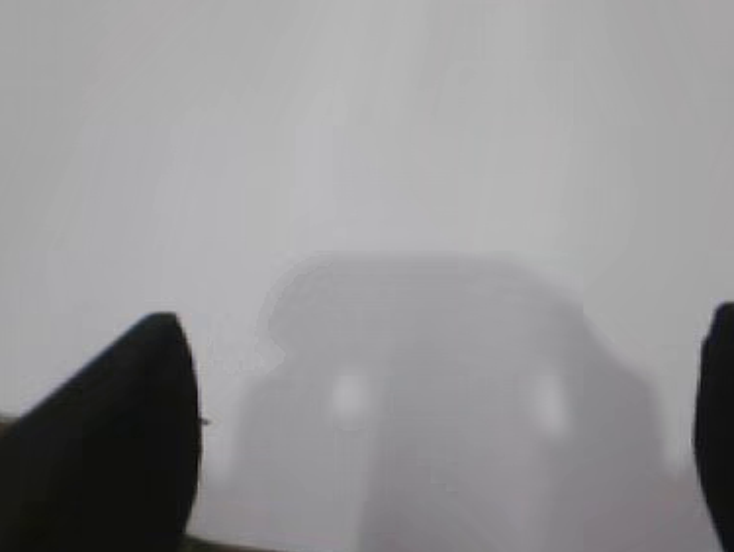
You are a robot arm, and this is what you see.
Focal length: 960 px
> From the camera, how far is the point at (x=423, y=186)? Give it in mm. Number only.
291
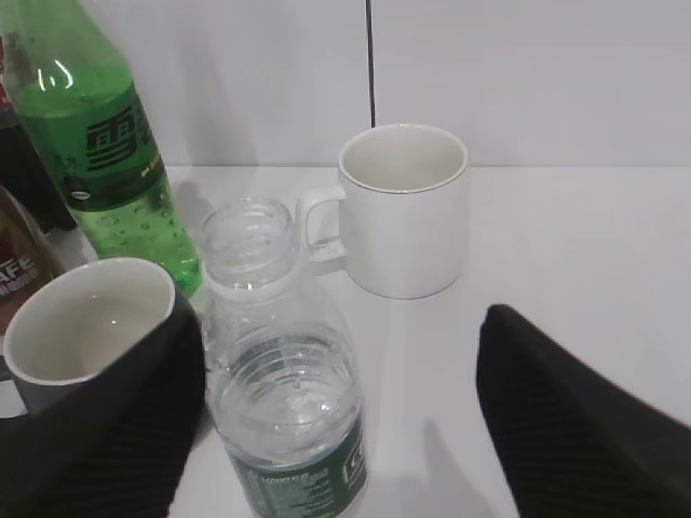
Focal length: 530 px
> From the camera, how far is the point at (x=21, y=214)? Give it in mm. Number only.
320
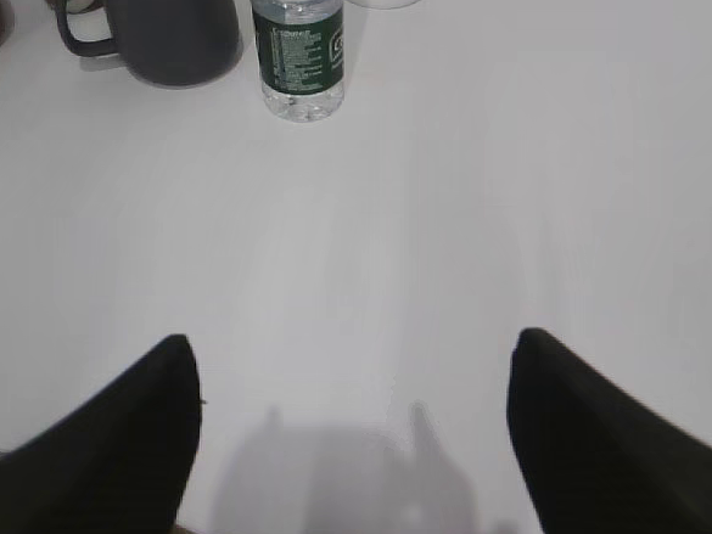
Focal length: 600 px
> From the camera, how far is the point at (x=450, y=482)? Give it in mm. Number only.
274
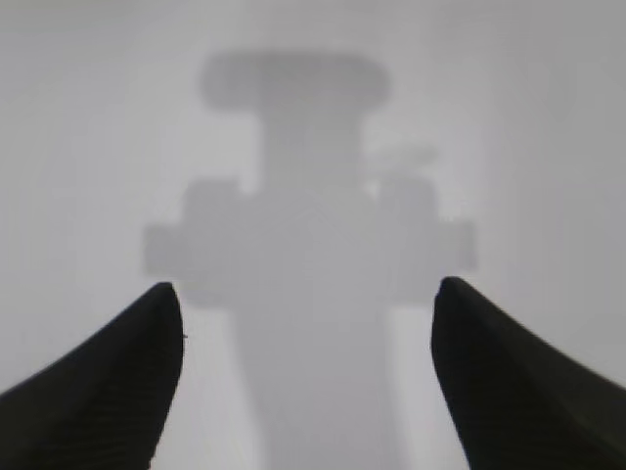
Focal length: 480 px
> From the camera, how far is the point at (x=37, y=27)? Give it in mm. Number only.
216
